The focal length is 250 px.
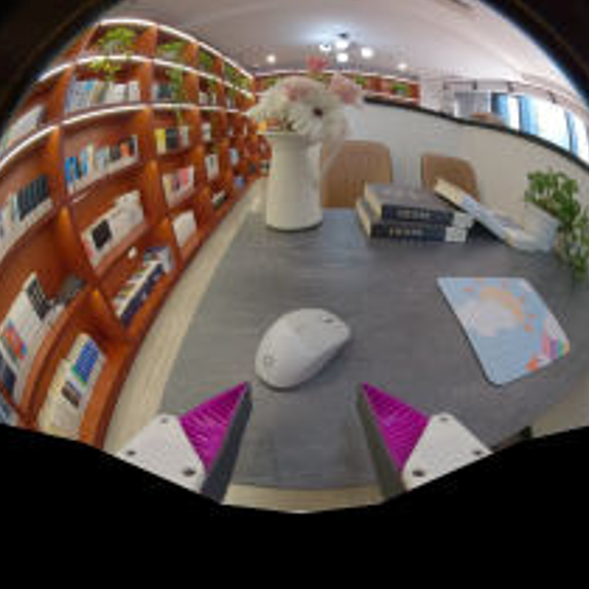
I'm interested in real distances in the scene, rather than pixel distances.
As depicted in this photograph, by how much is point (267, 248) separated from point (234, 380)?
27.6cm

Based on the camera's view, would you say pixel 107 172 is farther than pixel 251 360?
Yes

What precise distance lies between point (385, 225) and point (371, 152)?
3.182 feet

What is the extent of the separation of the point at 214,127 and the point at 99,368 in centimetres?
284.2

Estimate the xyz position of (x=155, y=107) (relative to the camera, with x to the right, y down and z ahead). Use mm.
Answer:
(-1029, -1350, 1140)

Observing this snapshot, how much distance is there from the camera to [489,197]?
3.213ft

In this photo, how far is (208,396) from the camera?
224 millimetres

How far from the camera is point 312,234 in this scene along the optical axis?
49.0cm

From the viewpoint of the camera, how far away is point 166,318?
144.6 centimetres

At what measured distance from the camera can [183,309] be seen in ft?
4.940

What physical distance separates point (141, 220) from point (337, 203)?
133.7 cm

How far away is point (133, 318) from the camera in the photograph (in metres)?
1.307

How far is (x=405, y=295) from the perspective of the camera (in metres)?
0.323

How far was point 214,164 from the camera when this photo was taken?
2510 mm

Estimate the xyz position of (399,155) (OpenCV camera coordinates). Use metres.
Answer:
(0.648, -0.862, 1.242)

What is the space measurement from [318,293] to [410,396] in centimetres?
18.7

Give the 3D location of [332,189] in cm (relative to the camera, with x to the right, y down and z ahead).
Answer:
(20.4, -57.2, 124.0)

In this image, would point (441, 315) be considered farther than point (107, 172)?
No

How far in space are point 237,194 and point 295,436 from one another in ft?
11.019

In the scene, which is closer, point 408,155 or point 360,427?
point 360,427

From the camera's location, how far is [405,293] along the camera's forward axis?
328 mm

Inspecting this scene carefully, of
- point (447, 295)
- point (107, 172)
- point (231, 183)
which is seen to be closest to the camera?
point (447, 295)

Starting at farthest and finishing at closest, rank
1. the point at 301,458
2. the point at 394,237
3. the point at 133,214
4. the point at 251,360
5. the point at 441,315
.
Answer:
1. the point at 133,214
2. the point at 394,237
3. the point at 441,315
4. the point at 251,360
5. the point at 301,458
